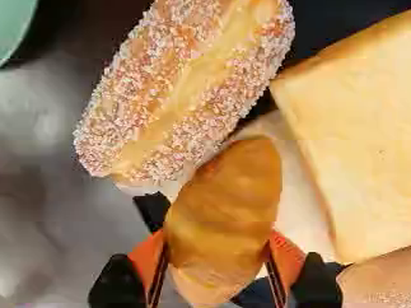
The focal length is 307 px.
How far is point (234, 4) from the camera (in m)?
0.115
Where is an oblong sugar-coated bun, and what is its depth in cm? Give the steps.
Pixel: (184, 66)
Edges: (128, 34), (238, 122)
Apparent size = sqrt((238 - 128)**2 + (122 - 34)**2) = 141 px
Physical size ~ 5.8 cm
Distance = focal length * physical size / apparent size = 307 * 5.8 / 141 = 12.6 cm
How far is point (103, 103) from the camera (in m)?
0.134
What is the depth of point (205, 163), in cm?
16.6
